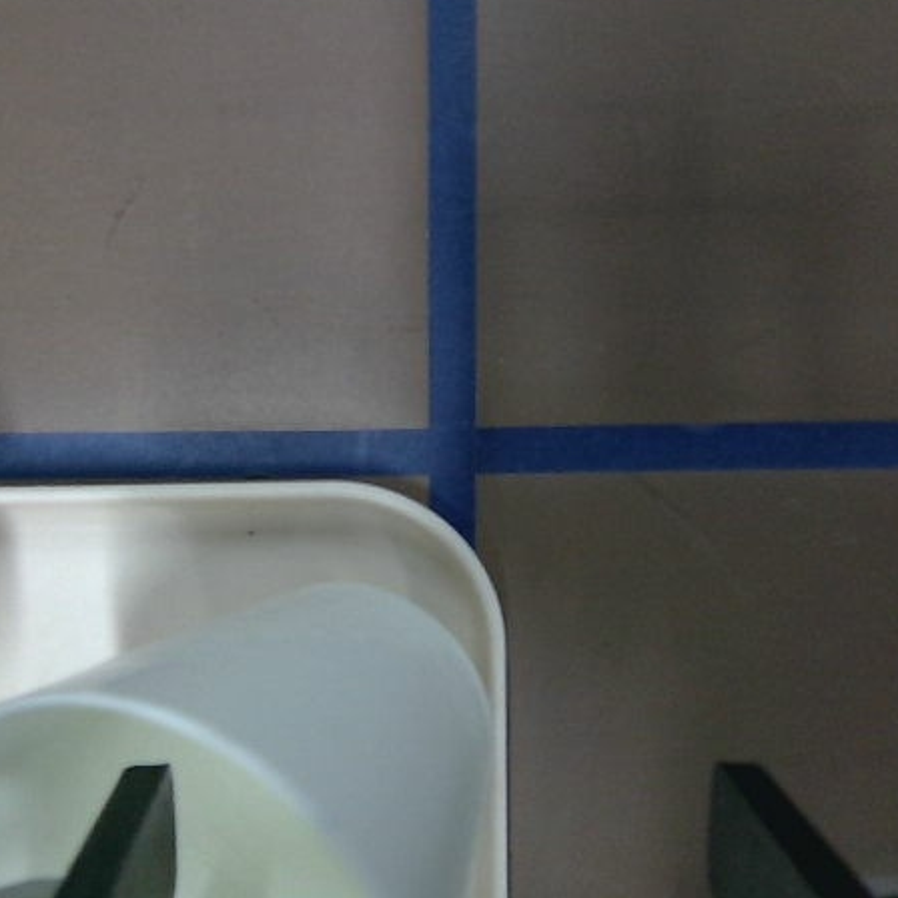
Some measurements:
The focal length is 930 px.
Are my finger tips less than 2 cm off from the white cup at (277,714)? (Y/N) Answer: N.
